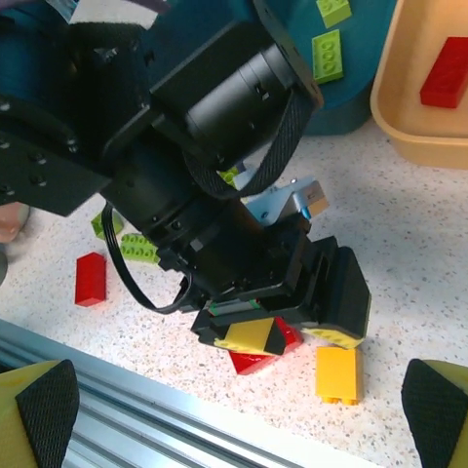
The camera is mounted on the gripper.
(1) If a robot told to pick up whichever of the green brick at (327, 44) or the red lego at (91, 265) is on the right grabbed the wrong one, which did it grab?
Solution: The red lego.
(2) If the camera were centred on the green brick at (327, 44) and should pan to centre the red lego at (91, 265), which pan direction would be an error, right or left?
Solution: Right.
